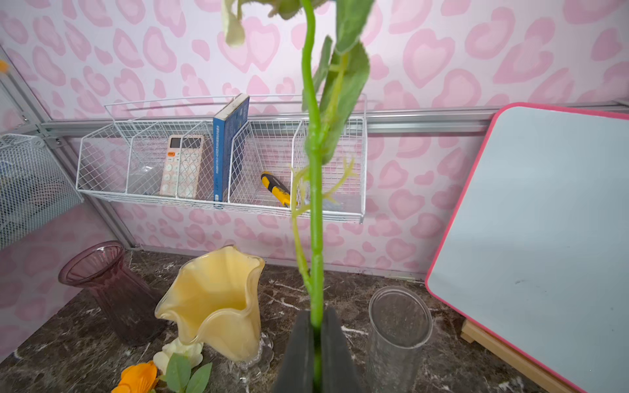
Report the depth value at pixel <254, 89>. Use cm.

43.9

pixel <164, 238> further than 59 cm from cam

yep

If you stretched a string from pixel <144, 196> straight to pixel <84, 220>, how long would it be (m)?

0.490

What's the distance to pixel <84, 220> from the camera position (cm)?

67.7

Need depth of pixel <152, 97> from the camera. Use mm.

492

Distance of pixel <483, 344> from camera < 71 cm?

yep

